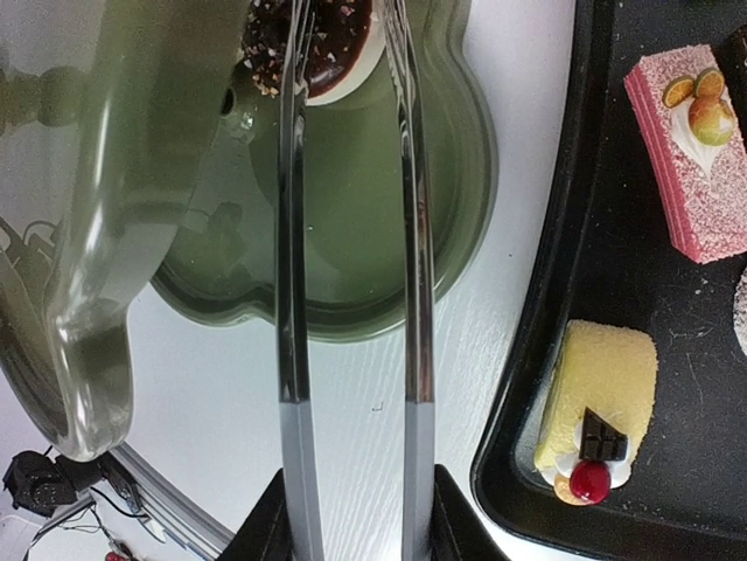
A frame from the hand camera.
To aim the TCP right at the black tray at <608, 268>, is that up or down in the image?
(A) up (B) down
-> (A)
Is the yellow cake at <605, 371> positioned less than 60 millimetres from the arm's fingertips?
(A) No (B) Yes
-> (A)
From the hand camera, give the pink cake at <678, 92>'s vertical offset from the gripper centerline.
(A) 100 millimetres up (B) 100 millimetres down
-> (A)
How far is the black tray displaced sideways from the gripper fingers?
(A) 97 millimetres right (B) 97 millimetres left
-> (A)
